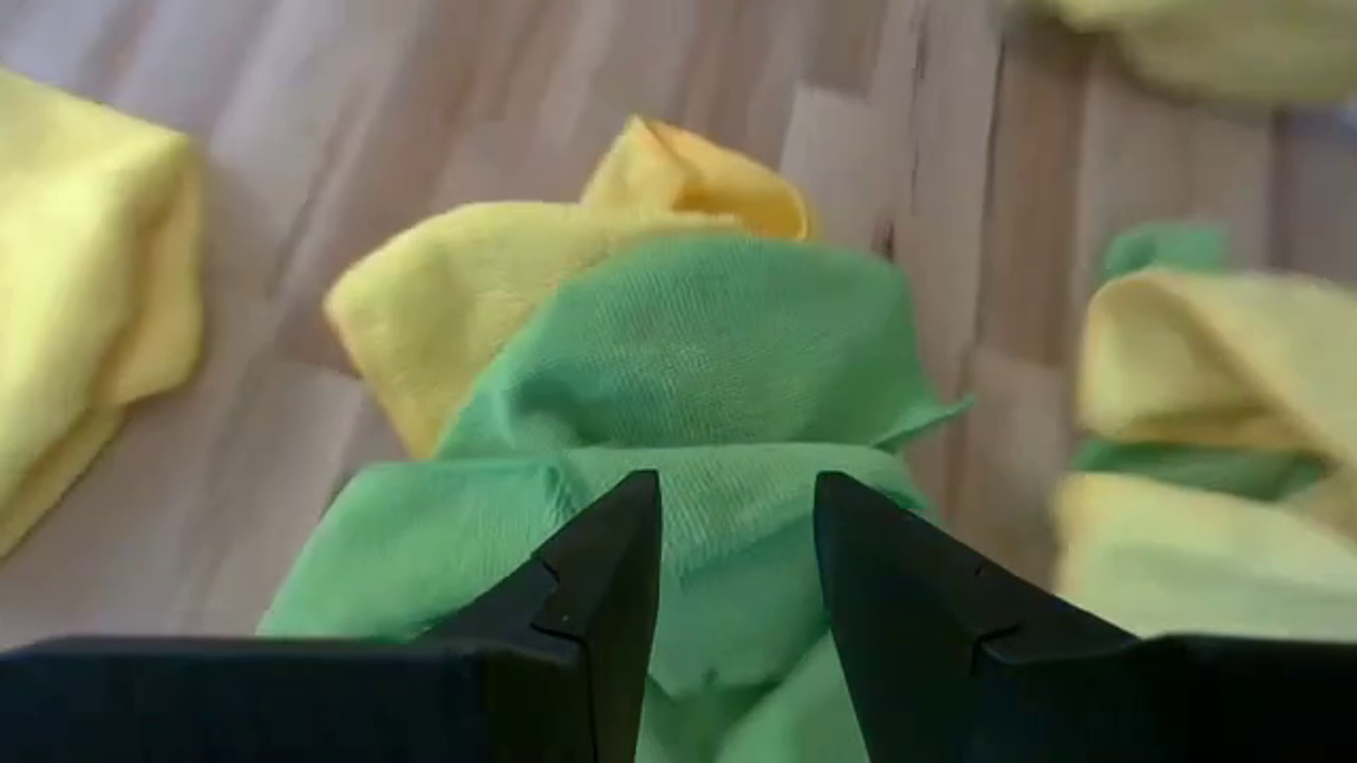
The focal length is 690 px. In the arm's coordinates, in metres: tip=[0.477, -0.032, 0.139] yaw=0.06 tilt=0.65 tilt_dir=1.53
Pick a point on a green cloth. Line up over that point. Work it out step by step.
Green cloth: at (1260, 475)
Where the gripper would land: (704, 542)
Gap right in the picture ≈ 0.184 m
Gap up in the picture ≈ 0.022 m
Picture right, in the arm's axes = (cos(yaw), sin(yaw)) = (cos(0.06), sin(0.06)) = (0.998, 0.060)
Picture up, in the arm's axes = (-sin(yaw), cos(yaw)) = (-0.060, 0.998)
Move = gap right · picture right + gap up · picture up = 0.184 · (0.998, 0.060) + 0.022 · (-0.060, 0.998) = (0.182, 0.033) m
Goal = tip + move = (0.477, -0.032) + (0.182, 0.033) = (0.659, 0.001) m
Distance to move = √(0.182² + 0.033²) = 0.185 m
Lined up already (within 0.02 m)? 0.185 ≥ 0.02, so no
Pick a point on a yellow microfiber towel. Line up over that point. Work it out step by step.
Yellow microfiber towel: at (1264, 51)
Where the gripper would land: (704, 542)
Gap right in the picture ≈ 0.243 m
Gap up in the picture ≈ 0.204 m
Picture right, in the arm's axes = (cos(yaw), sin(yaw)) = (cos(0.06), sin(0.06)) = (0.998, 0.060)
Picture up, in the arm's axes = (-sin(yaw), cos(yaw)) = (-0.060, 0.998)
Move = gap right · picture right + gap up · picture up = 0.243 · (0.998, 0.060) + 0.204 · (-0.060, 0.998) = (0.230, 0.218) m
Goal = tip + move = (0.477, -0.032) + (0.230, 0.218) = (0.707, 0.186) m
Distance to move = √(0.230² + 0.218²) = 0.317 m
Lined up already (within 0.02 m)? 0.317 ≥ 0.02, so no
